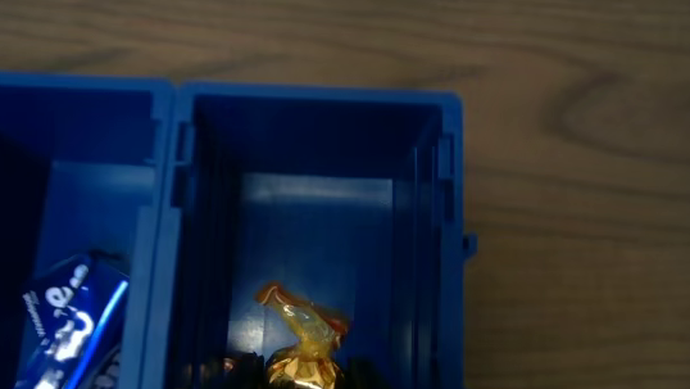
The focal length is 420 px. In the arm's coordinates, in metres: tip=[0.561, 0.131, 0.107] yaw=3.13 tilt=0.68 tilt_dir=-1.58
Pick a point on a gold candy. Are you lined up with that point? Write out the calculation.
Gold candy: pixel (304, 366)
Where the gripper would land if lowered vertically: (313, 356)
Gap right in the picture ≈ -0.002 m
Gap up in the picture ≈ 0.000 m
Picture right, in the arm's axes = (cos(yaw), sin(yaw)) = (cos(3.13), sin(3.13)) = (-1.000, 0.012)
Picture up, in the arm's axes = (-sin(yaw), cos(yaw)) = (-0.012, -1.000)
Move = gap right * picture right + gap up * picture up = -0.002 * (-1.000, 0.012) + 0.000 * (-0.012, -1.000) = (0.002, 0.000) m
Goal = tip + move = (0.561, 0.131) + (0.002, 0.000) = (0.563, 0.131) m
Length of the move = sqrt(0.002^2 + 0.000^2) = 0.002 m
Lined up (within 0.02 m)? 0.002 < 0.02, so yes
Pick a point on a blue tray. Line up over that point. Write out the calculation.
Blue tray: pixel (167, 185)
Where the gripper would land if lowered vertically: (313, 356)
Gap right in the picture ≈ -0.052 m
Gap up in the picture ≈ 0.051 m
Picture right, in the arm's axes = (cos(yaw), sin(yaw)) = (cos(3.13), sin(3.13)) = (-1.000, 0.012)
Picture up, in the arm's axes = (-sin(yaw), cos(yaw)) = (-0.012, -1.000)
Move = gap right * picture right + gap up * picture up = -0.052 * (-1.000, 0.012) + 0.051 * (-0.012, -1.000) = (0.051, -0.052) m
Goal = tip + move = (0.561, 0.131) + (0.051, -0.052) = (0.612, 0.079) m
Length of the move = sqrt(0.051^2 + (-0.052)^2) = 0.073 m
Lined up before the move (within 0.02 m)? 0.073 >= 0.02, so no
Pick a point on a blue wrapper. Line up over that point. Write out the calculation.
Blue wrapper: pixel (64, 339)
Where the gripper would land if lowered vertically: (313, 356)
Gap right in the picture ≈ -0.102 m
Gap up in the picture ≈ -0.004 m
Picture right, in the arm's axes = (cos(yaw), sin(yaw)) = (cos(3.13), sin(3.13)) = (-1.000, 0.012)
Picture up, in the arm's axes = (-sin(yaw), cos(yaw)) = (-0.012, -1.000)
Move = gap right * picture right + gap up * picture up = -0.102 * (-1.000, 0.012) + (-0.004) * (-0.012, -1.000) = (0.102, 0.003) m
Goal = tip + move = (0.561, 0.131) + (0.102, 0.003) = (0.663, 0.134) m
Length of the move = sqrt(0.102^2 + 0.003^2) = 0.102 m
Lined up before the move (within 0.02 m)? 0.102 >= 0.02, so no
